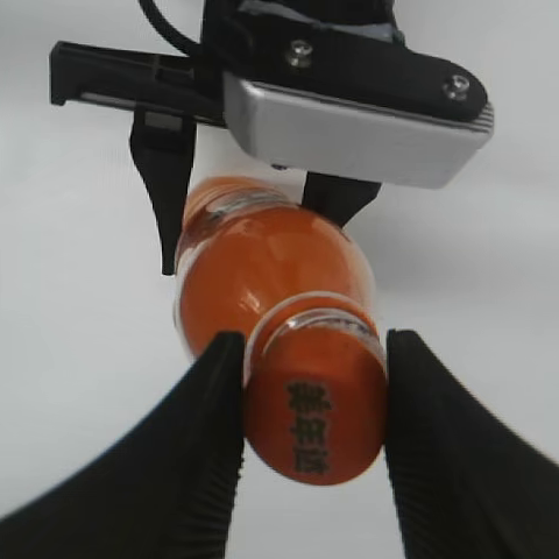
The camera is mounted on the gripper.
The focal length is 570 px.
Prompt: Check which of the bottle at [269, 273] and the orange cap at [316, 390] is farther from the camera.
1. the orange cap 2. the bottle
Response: 2. the bottle

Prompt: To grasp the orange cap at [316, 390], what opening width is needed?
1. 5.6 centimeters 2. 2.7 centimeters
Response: 2. 2.7 centimeters

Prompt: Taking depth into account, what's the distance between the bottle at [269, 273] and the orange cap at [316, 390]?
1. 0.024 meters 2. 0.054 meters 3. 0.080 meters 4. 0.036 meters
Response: 2. 0.054 meters

